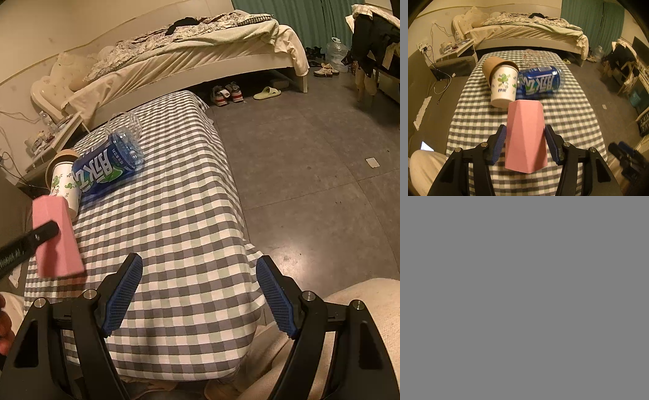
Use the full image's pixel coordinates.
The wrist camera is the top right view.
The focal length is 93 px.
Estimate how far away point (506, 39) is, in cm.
106.2
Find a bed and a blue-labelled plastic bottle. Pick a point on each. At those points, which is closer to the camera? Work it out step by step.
Bed: at (528, 33), depth ≈ 101.5 cm
Blue-labelled plastic bottle: at (542, 81), depth ≈ 20.2 cm
Comparison: 20.2 < 101.5
Answer: blue-labelled plastic bottle
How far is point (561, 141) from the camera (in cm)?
7.9
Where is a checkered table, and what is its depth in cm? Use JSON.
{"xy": [573, 120], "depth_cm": 20.4}
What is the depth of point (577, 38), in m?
0.98
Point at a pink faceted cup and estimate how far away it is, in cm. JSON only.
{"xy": [526, 136], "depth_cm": 9.3}
